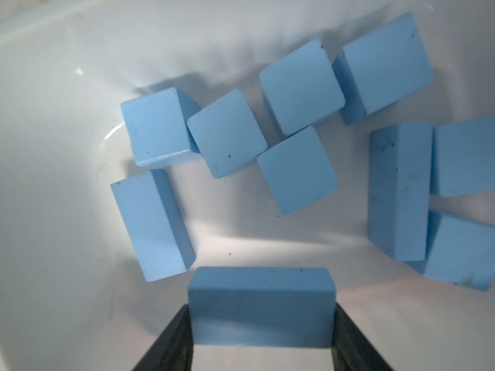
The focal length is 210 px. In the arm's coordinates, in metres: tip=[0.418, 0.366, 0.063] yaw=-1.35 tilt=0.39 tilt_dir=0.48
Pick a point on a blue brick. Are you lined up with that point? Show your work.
Blue brick: at (251, 307)
Going straight down, the gripper lands at: (256, 311)
Error right in the image ~ -0.001 m
Error up in the image ~ 0.008 m
Image right, in the arm's axes = (cos(yaw), sin(yaw)) = (cos(-1.35), sin(-1.35)) = (0.219, -0.976)
Image up, in the arm's axes = (-sin(yaw), cos(yaw)) = (0.976, 0.219)
Move = error right * image right + error up * image up = -0.001 * (0.219, -0.976) + 0.008 * (0.976, 0.219) = (0.008, 0.003) m
New position = tip + move = (0.418, 0.366) + (0.008, 0.003) = (0.426, 0.369) m
Length of the move = sqrt(0.008**2 + 0.003**2) = 0.009 m
Lined up (within 0.02 m)? 0.009 < 0.02, so yes
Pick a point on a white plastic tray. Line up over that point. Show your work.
White plastic tray: at (67, 309)
Going straight down, the gripper lands at: (256, 311)
Error right in the image ~ -0.098 m
Error up in the image ~ -0.008 m
Image right, in the arm's axes = (cos(yaw), sin(yaw)) = (cos(-1.35), sin(-1.35)) = (0.219, -0.976)
Image up, in the arm's axes = (-sin(yaw), cos(yaw)) = (0.976, 0.219)
Move = error right * image right + error up * image up = -0.098 * (0.219, -0.976) + (-0.008) * (0.976, 0.219) = (-0.029, 0.094) m
New position = tip + move = (0.418, 0.366) + (-0.029, 0.094) = (0.389, 0.460) m
Length of the move = sqrt((-0.029)**2 + 0.094**2) = 0.098 m
Already lined up (within 0.02 m)? 0.098 >= 0.02, so no
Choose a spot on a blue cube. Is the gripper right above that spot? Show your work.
Blue cube: at (303, 94)
Going straight down, the gripper lands at: (256, 311)
Error right in the image ~ 0.019 m
Error up in the image ~ 0.092 m
Image right, in the arm's axes = (cos(yaw), sin(yaw)) = (cos(-1.35), sin(-1.35)) = (0.219, -0.976)
Image up, in the arm's axes = (-sin(yaw), cos(yaw)) = (0.976, 0.219)
Move = error right * image right + error up * image up = 0.019 * (0.219, -0.976) + 0.092 * (0.976, 0.219) = (0.094, 0.002) m
New position = tip + move = (0.418, 0.366) + (0.094, 0.002) = (0.512, 0.368) m
Length of the move = sqrt(0.094**2 + 0.002**2) = 0.094 m
Lined up (within 0.02 m)? 0.094 >= 0.02, so no
